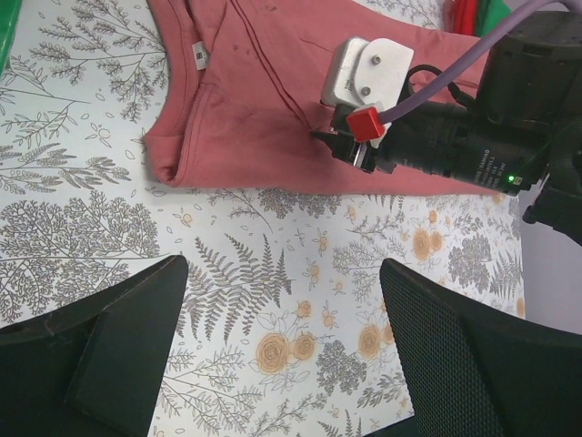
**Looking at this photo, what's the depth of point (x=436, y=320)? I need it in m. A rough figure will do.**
0.09 m.

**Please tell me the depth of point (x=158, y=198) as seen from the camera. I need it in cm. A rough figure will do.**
30 cm.

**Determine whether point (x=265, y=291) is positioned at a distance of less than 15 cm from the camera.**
No.

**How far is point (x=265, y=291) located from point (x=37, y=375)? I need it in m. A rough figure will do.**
0.30 m.

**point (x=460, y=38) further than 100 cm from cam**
No.

